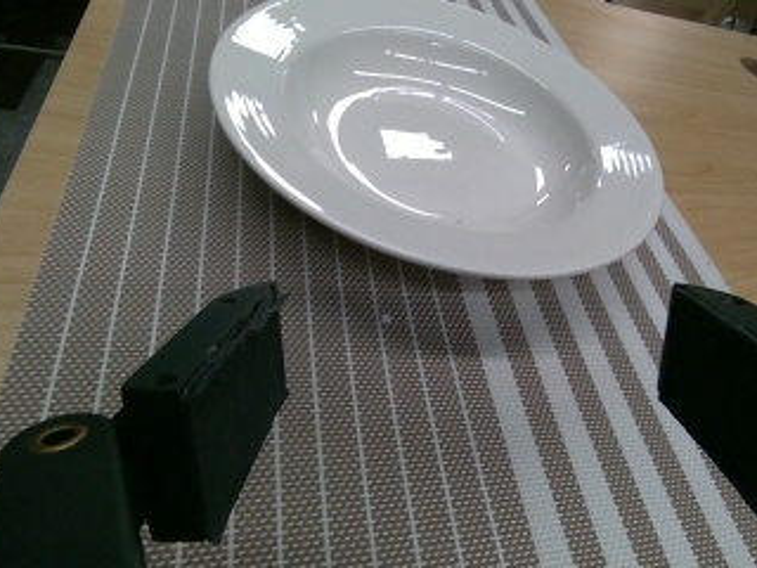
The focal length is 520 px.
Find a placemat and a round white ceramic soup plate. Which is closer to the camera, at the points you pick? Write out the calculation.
Placemat: pixel (479, 443), depth ≈ 17.3 cm
Round white ceramic soup plate: pixel (434, 133), depth ≈ 27.2 cm
Compare the depths: 17.3 < 27.2
Answer: placemat
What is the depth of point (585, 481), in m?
0.175
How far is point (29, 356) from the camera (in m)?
0.153
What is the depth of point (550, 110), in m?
0.282
